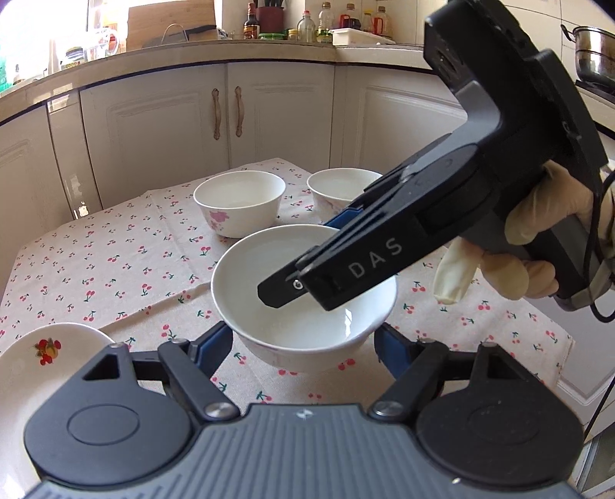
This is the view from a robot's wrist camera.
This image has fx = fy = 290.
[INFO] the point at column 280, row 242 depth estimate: 202mm
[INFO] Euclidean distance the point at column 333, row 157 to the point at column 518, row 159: 960mm
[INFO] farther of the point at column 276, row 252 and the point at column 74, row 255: The point at column 74, row 255
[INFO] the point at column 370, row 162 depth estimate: 857mm
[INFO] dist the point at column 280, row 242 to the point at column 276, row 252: 8mm
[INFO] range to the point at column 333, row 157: 985mm
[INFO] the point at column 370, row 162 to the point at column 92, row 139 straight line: 799mm
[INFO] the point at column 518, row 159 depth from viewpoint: 82mm
